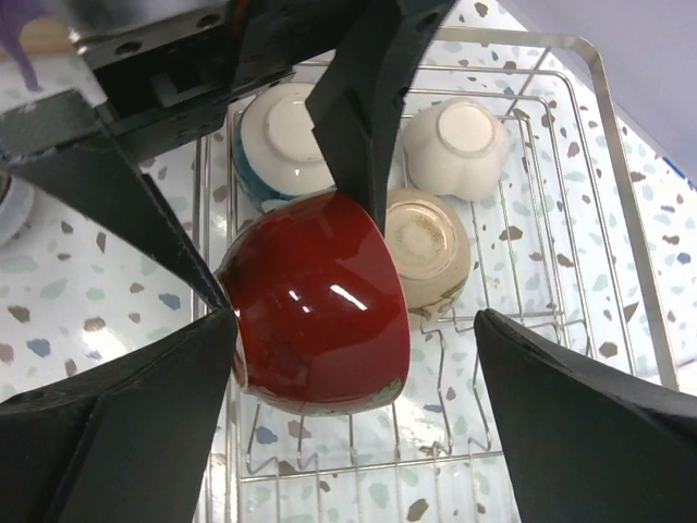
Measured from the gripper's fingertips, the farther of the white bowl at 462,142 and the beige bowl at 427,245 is the white bowl.
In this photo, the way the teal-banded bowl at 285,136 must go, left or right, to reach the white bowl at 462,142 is right.
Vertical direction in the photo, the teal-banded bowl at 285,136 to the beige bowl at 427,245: down.
